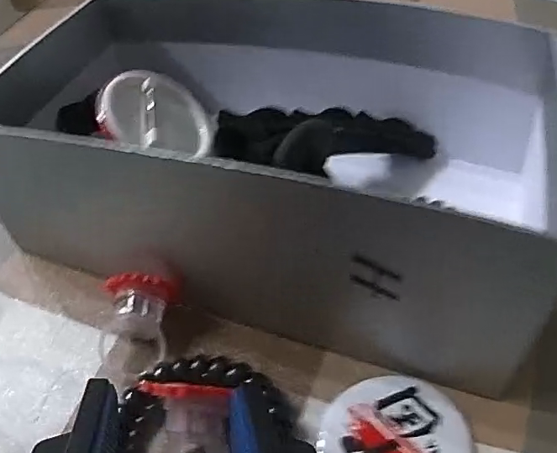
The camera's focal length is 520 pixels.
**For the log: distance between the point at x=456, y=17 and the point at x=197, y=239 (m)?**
0.112 m

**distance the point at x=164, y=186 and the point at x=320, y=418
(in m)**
0.075 m

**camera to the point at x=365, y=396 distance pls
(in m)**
0.132 m

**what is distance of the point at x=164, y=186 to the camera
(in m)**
0.123 m

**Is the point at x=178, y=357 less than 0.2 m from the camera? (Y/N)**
Y

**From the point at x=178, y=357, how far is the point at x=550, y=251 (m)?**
0.108 m

